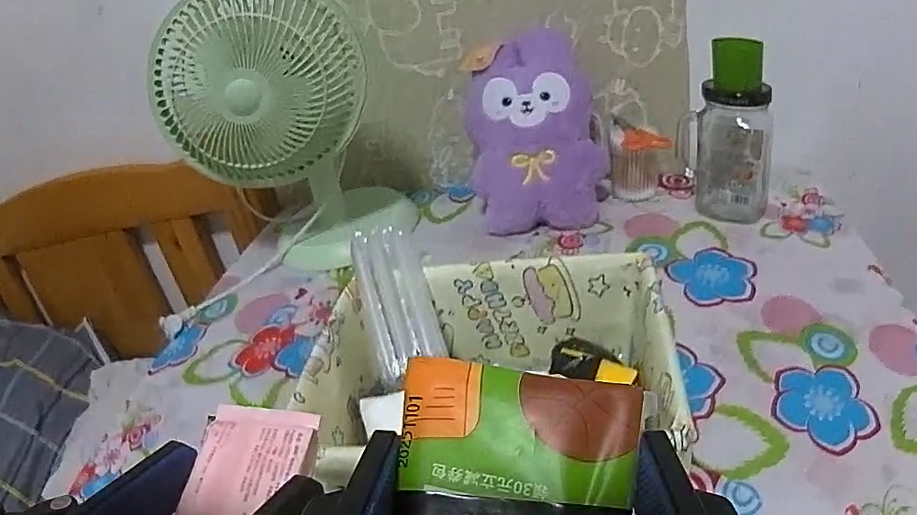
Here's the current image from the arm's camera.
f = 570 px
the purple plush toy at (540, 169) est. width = 0.123 metres
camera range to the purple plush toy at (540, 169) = 0.550 metres
